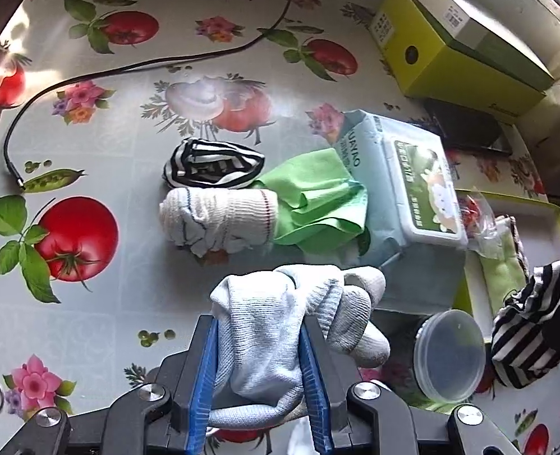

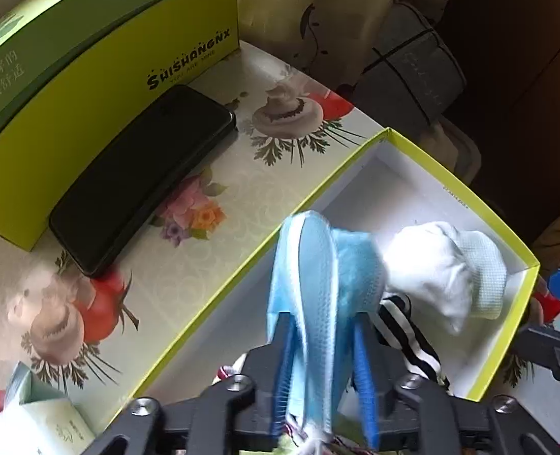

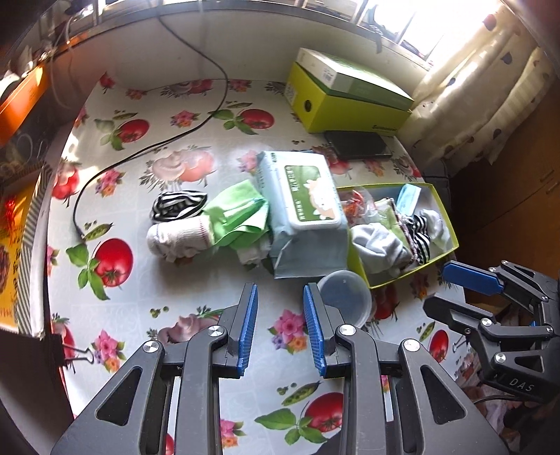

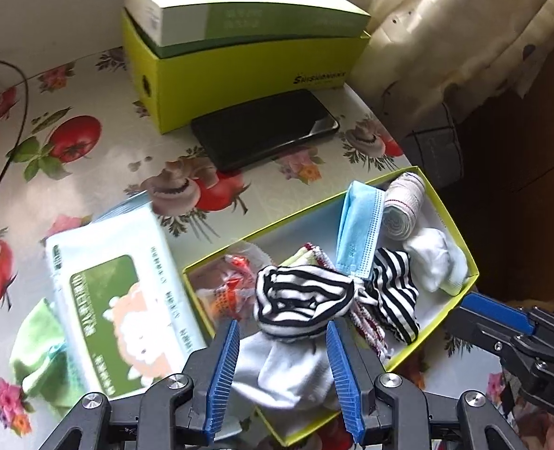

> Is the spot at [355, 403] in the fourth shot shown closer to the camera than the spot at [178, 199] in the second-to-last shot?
Yep
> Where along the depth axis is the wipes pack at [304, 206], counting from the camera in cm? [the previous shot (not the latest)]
23.8
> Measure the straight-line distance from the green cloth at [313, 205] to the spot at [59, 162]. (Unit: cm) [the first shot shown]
20.9
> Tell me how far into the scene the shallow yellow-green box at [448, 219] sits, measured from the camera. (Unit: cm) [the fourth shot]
29.7
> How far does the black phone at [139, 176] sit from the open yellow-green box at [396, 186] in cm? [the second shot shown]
18.8
